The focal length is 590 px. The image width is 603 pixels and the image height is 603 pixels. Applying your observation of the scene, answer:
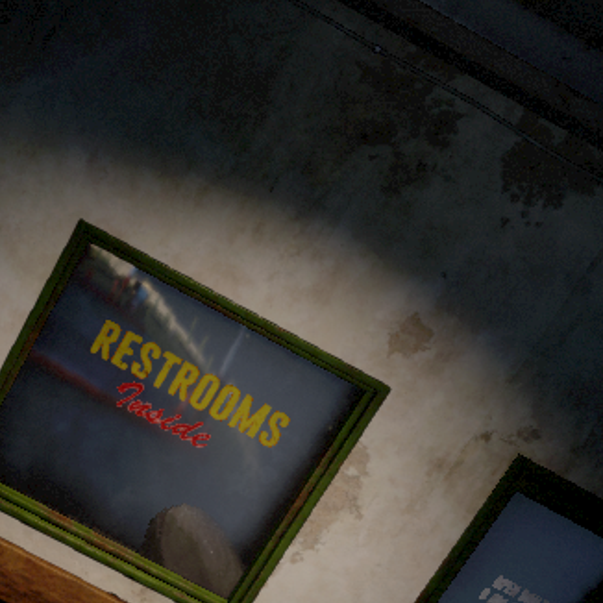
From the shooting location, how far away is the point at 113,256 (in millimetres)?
2831

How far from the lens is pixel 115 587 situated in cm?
336

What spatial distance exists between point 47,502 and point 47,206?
1614 millimetres

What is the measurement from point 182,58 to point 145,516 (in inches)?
94.2

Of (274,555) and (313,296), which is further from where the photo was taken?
(274,555)

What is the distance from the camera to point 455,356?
10.4 ft

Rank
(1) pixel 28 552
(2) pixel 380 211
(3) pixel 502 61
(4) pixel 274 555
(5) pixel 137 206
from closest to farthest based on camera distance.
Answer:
1. (3) pixel 502 61
2. (5) pixel 137 206
3. (2) pixel 380 211
4. (1) pixel 28 552
5. (4) pixel 274 555

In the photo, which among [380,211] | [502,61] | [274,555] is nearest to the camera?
[502,61]

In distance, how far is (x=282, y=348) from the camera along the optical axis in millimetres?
3108

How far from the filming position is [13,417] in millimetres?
3033

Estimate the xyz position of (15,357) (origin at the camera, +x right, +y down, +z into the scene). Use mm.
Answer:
(-1424, 283, 2848)

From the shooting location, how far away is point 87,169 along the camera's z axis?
262 cm

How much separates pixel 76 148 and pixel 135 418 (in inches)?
56.2

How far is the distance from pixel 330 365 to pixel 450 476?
866 millimetres

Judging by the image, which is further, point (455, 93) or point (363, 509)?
point (363, 509)

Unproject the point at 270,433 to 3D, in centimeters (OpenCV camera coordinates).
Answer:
(-18, 65, 325)

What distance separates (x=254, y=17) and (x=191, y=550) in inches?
109

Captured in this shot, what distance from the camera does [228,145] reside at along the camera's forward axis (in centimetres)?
268

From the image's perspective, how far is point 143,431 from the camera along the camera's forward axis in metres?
3.16

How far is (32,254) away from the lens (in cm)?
271

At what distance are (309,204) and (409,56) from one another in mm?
811

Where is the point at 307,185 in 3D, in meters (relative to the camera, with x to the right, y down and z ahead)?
(0.03, -0.56, 2.80)

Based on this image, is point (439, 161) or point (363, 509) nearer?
point (439, 161)
